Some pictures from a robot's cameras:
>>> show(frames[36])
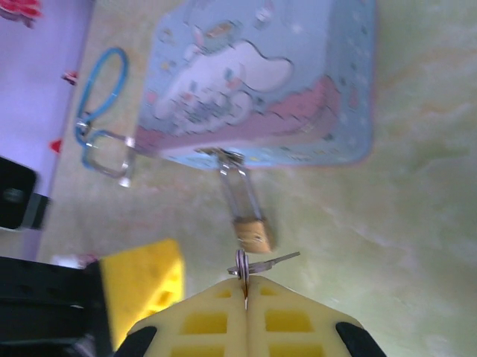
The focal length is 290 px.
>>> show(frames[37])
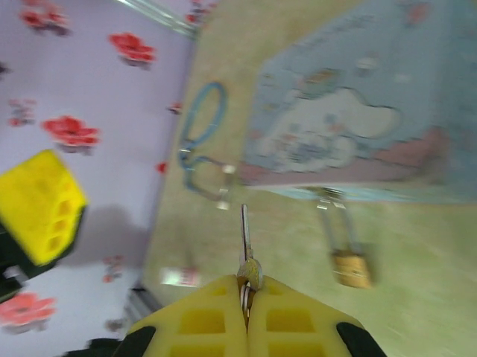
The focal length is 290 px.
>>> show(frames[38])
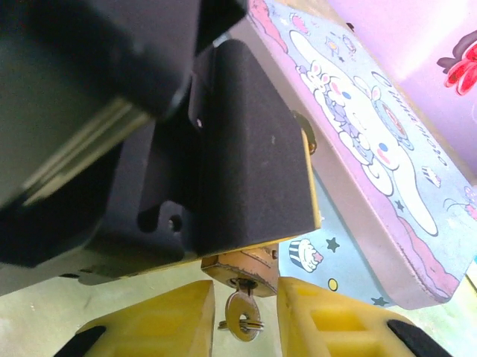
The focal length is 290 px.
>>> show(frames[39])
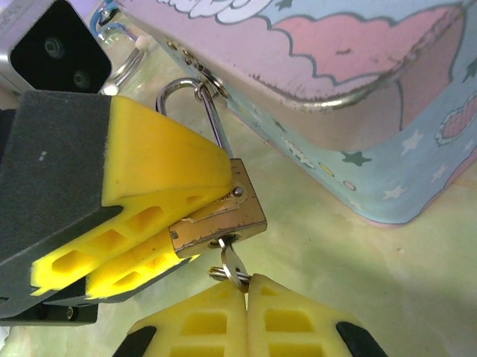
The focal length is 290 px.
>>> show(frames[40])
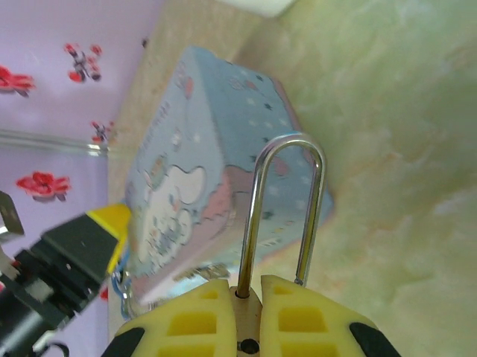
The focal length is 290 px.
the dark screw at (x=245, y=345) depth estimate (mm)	66
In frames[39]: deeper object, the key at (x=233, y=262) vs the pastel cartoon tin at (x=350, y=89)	key
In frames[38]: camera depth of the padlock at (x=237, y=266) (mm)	89
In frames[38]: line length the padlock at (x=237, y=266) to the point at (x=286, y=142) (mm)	40
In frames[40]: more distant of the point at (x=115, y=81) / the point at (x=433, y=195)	point at (x=115, y=81)
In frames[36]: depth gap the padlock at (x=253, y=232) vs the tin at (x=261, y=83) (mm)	52
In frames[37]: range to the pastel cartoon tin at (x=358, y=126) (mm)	175
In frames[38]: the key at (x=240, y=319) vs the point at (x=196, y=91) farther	key at (x=240, y=319)
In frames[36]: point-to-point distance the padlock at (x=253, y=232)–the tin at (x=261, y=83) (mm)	107
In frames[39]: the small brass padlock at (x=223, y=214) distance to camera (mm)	89
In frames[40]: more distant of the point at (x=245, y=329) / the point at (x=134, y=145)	point at (x=134, y=145)
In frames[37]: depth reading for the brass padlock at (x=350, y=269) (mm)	219
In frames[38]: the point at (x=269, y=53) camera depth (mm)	140
